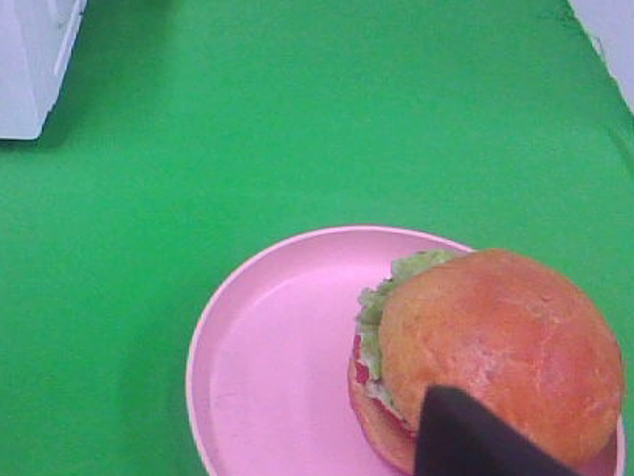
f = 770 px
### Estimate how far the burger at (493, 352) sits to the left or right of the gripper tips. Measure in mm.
119 millimetres right

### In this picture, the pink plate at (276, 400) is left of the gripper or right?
right

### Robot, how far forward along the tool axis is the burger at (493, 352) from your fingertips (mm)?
~171 millimetres

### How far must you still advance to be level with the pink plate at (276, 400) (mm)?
~236 millimetres

